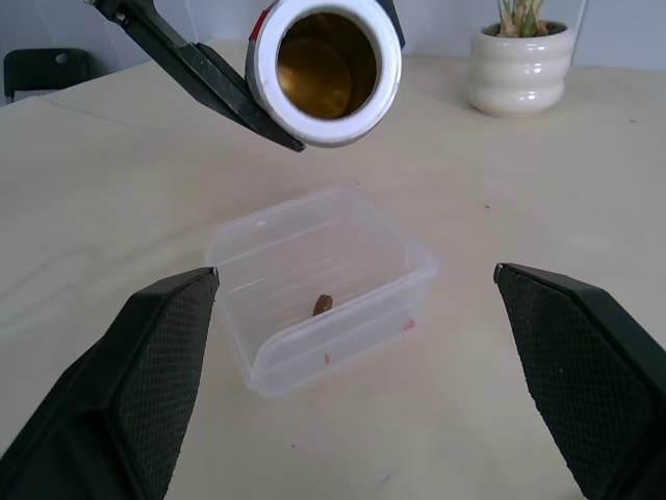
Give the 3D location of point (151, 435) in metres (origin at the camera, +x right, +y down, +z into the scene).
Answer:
(-0.028, 0.030, 0.064)

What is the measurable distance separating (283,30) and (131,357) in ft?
0.361

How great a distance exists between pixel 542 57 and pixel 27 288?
1.590ft

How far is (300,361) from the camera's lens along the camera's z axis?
188 mm

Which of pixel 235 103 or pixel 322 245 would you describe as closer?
pixel 235 103

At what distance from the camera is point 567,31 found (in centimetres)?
39.1

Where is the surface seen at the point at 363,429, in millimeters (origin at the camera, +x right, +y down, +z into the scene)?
(16, 79, 179)

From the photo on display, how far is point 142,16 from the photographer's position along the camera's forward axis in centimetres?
14.5

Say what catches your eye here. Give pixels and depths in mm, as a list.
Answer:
- white plant pot [518,67]: 396 mm

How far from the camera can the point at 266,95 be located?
0.427 feet

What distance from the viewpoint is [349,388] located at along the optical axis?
0.647 ft

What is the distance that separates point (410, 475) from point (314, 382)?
61mm

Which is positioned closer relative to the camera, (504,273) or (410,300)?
(504,273)

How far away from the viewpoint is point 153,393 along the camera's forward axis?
0.065 metres

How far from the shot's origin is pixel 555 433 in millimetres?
77

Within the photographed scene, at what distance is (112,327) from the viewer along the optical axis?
0.221 feet

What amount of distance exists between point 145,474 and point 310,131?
10.7 centimetres

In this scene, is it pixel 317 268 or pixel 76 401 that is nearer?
pixel 76 401
